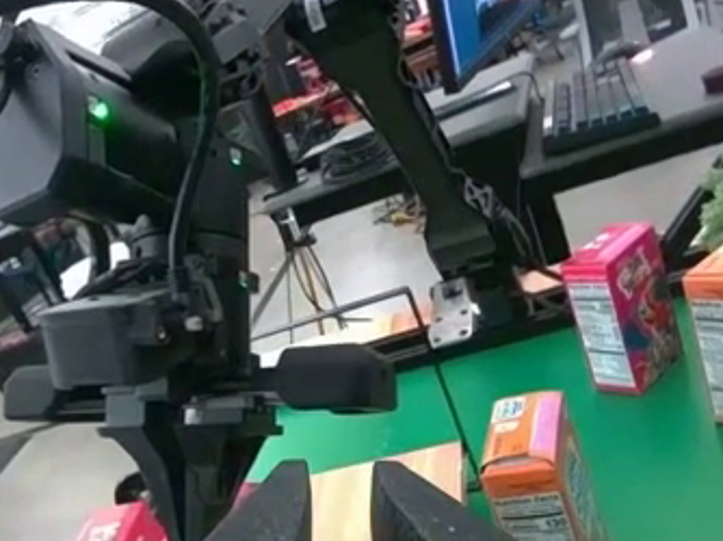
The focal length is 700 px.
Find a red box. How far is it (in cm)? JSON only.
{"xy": [613, 271], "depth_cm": 54.3}
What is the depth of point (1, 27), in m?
0.265
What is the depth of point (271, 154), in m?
1.277
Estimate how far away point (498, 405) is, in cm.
42.2
